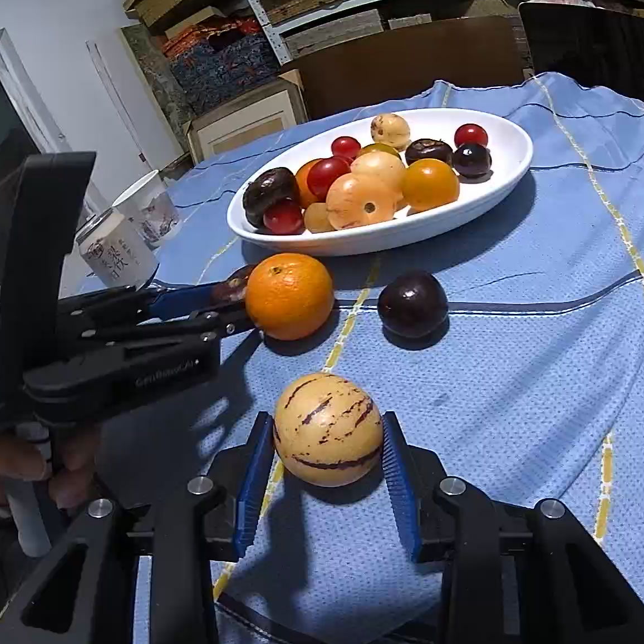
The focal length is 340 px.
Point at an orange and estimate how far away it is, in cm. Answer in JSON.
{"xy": [290, 295], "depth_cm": 16.3}
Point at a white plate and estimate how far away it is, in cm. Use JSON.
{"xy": [382, 240], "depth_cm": 17.7}
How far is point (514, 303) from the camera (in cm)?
15.1
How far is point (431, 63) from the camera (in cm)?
86.6
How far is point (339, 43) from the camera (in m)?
0.934
